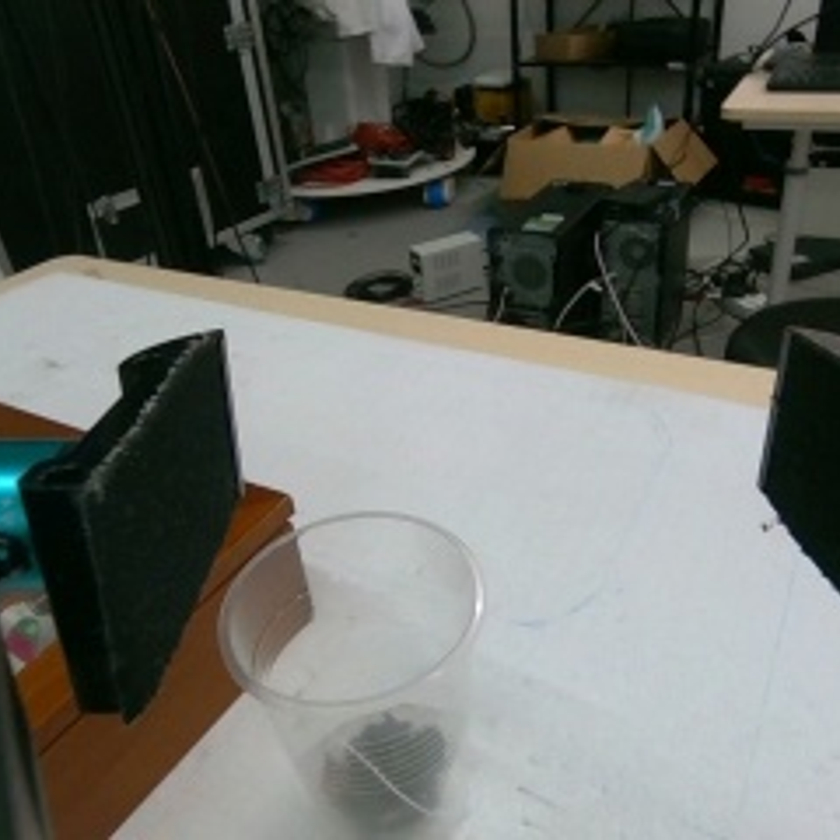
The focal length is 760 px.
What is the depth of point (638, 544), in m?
0.342
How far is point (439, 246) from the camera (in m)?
2.172
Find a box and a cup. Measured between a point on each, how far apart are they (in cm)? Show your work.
Box: pixel (586, 148), depth ≈ 247.2 cm
Cup: pixel (351, 617), depth ≈ 24.3 cm
Gap in the image plane ≈ 106.7 cm
Depth gap = 247.2 − 24.3 = 222.9 cm
Total distance = √(gap in the image plane² + depth gap²) = √(106.7² + 222.9²) = 247.1 cm
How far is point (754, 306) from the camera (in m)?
1.950
